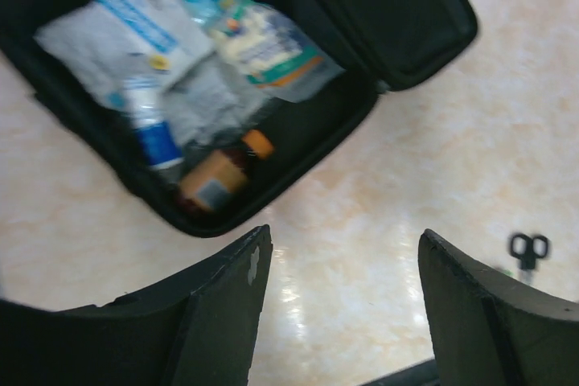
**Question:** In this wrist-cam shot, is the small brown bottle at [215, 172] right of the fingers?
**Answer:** no

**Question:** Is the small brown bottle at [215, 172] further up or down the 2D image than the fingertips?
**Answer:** up

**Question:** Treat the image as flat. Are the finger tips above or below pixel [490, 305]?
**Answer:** above

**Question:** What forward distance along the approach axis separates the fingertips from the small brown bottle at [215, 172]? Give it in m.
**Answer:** 0.136 m

